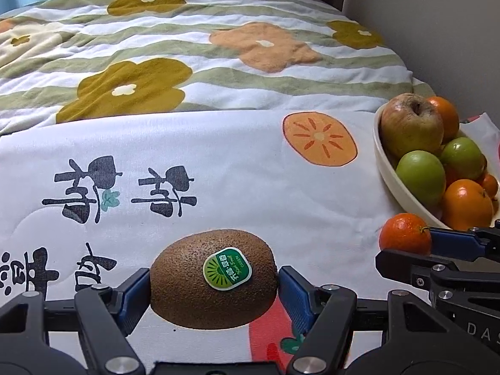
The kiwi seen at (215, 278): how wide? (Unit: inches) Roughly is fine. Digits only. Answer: 2
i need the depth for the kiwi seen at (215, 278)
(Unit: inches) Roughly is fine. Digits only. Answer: 5
